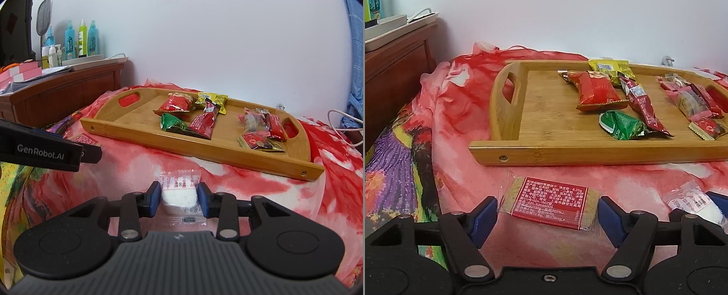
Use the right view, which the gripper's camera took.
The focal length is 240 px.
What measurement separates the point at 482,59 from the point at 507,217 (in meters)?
0.429

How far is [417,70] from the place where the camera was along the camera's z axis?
0.457 m

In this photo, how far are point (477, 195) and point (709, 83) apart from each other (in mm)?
410

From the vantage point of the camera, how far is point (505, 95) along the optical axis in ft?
1.019

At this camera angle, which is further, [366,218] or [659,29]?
[659,29]

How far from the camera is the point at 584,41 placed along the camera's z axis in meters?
0.602

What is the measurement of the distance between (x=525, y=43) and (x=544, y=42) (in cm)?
5.0

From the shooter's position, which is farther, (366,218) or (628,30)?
(628,30)

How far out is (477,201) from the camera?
0.667 ft

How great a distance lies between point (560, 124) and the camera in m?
0.278

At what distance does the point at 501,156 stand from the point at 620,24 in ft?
1.767

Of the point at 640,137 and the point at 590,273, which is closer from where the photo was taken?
the point at 590,273

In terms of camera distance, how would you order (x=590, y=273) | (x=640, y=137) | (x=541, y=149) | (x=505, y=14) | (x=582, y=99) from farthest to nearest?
(x=505, y=14) > (x=582, y=99) > (x=640, y=137) > (x=541, y=149) > (x=590, y=273)

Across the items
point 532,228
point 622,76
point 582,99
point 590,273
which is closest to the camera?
point 590,273

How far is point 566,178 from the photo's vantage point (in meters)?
0.220

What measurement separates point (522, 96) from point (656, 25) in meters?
0.490

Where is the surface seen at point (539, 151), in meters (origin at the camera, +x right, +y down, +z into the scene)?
(-0.006, 0.003, 0.217)

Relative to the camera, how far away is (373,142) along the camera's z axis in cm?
31.7

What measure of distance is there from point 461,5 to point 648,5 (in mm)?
497

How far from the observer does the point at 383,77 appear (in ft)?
1.085

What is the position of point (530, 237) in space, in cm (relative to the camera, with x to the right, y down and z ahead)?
(-1.2, 6.8, 17.4)

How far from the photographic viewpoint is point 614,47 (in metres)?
0.608

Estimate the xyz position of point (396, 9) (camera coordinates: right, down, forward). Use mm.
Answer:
(-434, -395, 512)
